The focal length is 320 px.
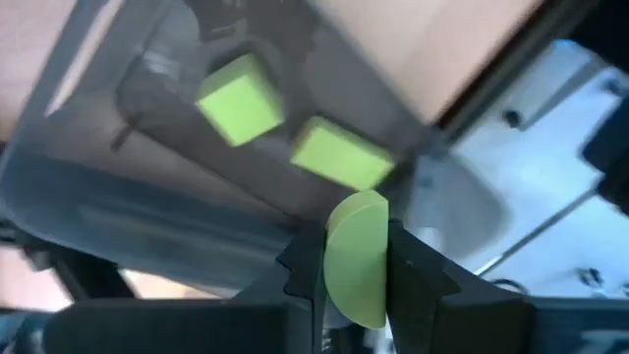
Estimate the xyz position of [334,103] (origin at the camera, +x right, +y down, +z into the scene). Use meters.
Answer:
(0.010, -0.046, 0.192)

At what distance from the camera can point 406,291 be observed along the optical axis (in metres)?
0.074

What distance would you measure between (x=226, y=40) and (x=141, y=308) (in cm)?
15.3

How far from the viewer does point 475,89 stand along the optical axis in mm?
206

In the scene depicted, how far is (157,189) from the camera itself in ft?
0.690

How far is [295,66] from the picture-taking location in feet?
0.569

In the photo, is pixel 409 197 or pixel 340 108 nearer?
pixel 340 108

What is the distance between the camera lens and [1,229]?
17.2cm

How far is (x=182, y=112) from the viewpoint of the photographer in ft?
0.585

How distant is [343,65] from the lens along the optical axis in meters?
0.179

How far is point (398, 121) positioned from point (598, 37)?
0.417 feet

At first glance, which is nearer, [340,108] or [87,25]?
[87,25]

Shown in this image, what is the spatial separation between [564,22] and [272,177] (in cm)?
19.7

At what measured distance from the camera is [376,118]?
20.3 centimetres

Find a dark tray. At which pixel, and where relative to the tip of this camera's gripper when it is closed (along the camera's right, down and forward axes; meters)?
[147, 167], offset (-0.118, -0.027, 0.092)

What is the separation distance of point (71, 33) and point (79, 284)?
0.129 m

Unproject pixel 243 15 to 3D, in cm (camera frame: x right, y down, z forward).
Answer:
(-3.6, -8.0, 15.4)

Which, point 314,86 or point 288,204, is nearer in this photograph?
point 314,86
